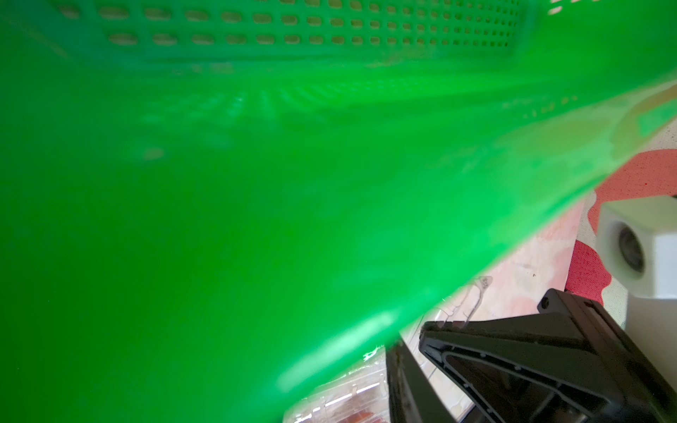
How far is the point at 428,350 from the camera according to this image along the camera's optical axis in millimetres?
142

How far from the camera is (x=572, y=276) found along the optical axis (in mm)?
505

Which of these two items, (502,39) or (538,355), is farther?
(502,39)

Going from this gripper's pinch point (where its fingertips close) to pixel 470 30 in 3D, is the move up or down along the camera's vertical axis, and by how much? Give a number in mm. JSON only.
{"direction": "up", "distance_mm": 168}

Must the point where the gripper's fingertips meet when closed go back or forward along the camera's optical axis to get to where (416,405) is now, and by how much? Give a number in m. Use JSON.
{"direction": "back", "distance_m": 0.034}

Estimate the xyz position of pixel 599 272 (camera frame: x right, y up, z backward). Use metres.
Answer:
(0.526, -0.121, -0.469)

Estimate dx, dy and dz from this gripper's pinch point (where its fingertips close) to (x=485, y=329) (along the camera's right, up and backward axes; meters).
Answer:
(0.087, -0.015, -0.041)

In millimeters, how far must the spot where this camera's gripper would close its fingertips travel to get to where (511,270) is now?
297

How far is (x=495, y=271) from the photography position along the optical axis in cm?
26.8

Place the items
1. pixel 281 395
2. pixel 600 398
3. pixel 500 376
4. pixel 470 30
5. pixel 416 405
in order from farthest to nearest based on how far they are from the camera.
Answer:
1. pixel 470 30
2. pixel 500 376
3. pixel 600 398
4. pixel 281 395
5. pixel 416 405

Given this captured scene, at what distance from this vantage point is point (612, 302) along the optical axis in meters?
0.46

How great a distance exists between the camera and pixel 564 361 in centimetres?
11.6

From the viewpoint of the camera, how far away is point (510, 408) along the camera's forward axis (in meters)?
0.12

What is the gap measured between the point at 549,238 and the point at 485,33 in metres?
0.32

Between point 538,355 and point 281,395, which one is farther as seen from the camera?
point 538,355

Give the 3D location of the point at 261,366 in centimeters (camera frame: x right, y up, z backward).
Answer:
(-4.1, -8.4, -13.3)

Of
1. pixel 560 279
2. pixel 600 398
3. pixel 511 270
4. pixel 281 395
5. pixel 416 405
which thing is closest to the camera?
pixel 416 405

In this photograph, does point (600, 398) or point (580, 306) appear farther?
point (580, 306)

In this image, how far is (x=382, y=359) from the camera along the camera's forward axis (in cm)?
18.0

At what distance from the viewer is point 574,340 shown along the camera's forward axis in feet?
0.41

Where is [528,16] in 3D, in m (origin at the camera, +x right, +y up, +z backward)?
(0.151, 0.140, -0.184)

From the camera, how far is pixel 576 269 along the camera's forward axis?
498 millimetres

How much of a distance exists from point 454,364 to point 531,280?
305 mm

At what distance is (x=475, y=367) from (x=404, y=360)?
9.2 cm

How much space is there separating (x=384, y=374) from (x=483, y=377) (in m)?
0.08
